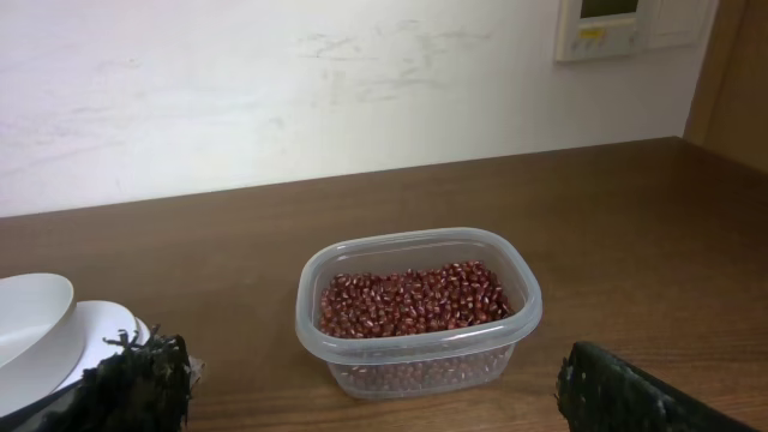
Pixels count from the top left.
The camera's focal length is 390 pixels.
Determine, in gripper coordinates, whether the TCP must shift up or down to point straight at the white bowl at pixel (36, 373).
Move the gripper down.
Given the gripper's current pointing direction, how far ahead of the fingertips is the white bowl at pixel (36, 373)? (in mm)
103 millimetres forward.
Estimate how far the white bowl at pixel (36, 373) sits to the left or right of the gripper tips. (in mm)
Probably 213 millimetres to the left.
